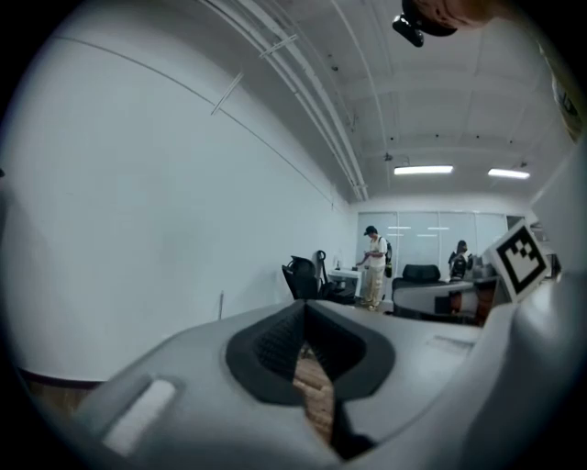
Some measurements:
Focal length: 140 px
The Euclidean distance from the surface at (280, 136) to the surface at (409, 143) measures 2.97 m.
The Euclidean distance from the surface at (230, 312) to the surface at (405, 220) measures 4.53 m.
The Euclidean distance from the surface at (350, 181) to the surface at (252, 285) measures 3.08 m.
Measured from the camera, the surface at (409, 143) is 2.29 m away.
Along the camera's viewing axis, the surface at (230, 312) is 1.11 m out.
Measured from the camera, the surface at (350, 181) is 3.10 m away.
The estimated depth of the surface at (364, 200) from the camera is 4.01 m.
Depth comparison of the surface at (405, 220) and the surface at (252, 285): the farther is the surface at (405, 220).
